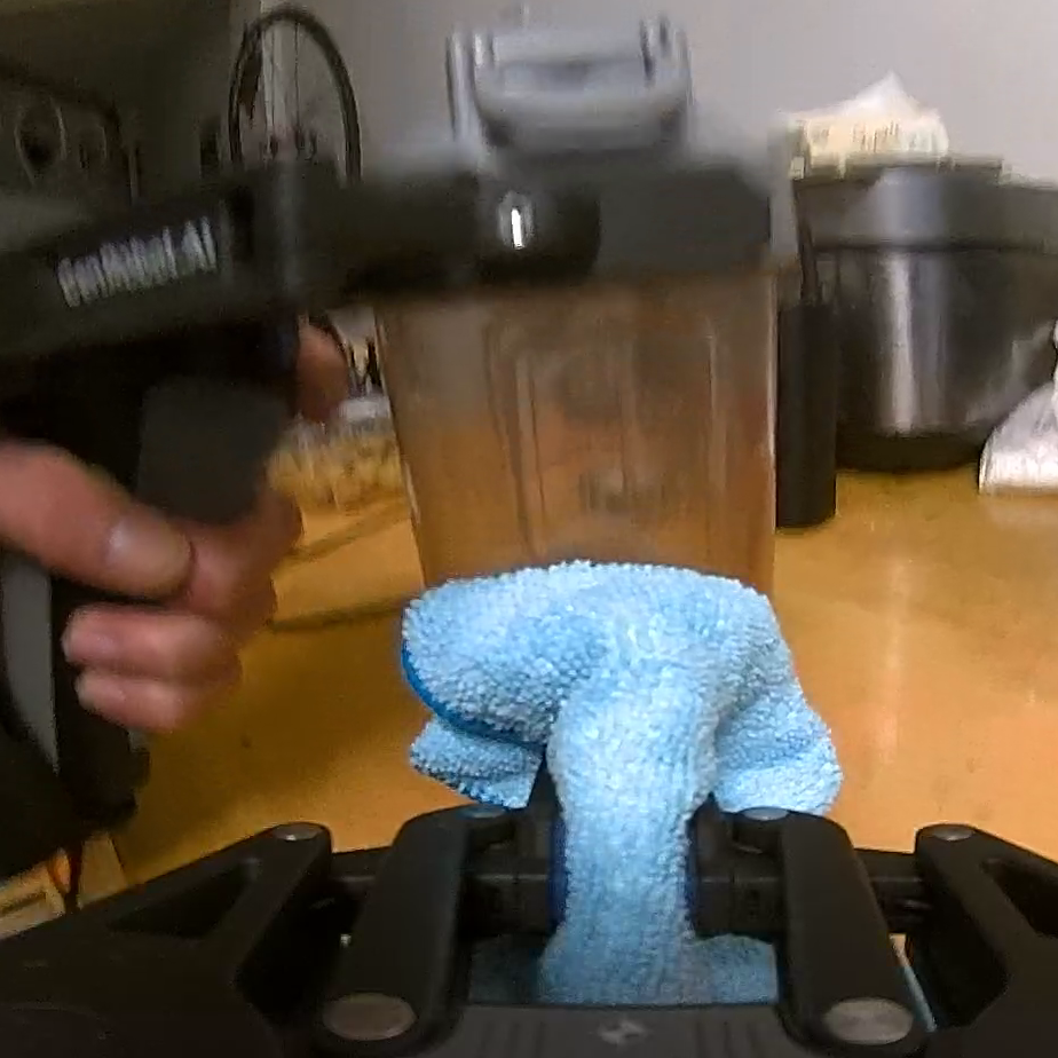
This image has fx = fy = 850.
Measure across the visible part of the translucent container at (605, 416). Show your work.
Actual size ≈ 7.2 cm
Edges: (397, 430), (773, 430)
Size in the image = 773 - 397 = 376 px
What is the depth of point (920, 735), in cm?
27.3
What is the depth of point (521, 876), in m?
0.091
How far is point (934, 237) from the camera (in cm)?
48.3
